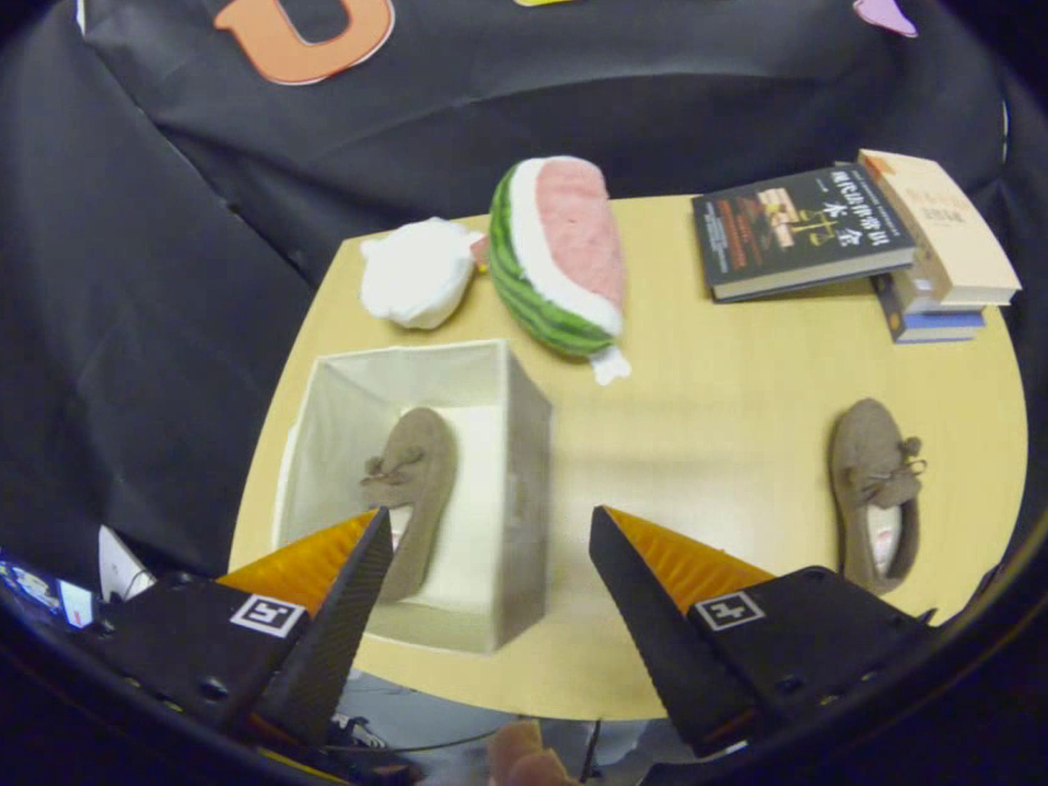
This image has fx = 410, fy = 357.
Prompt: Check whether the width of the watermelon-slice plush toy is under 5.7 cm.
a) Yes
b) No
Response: b) No

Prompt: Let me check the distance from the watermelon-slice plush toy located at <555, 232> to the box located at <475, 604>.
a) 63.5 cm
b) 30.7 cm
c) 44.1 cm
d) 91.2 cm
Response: c) 44.1 cm

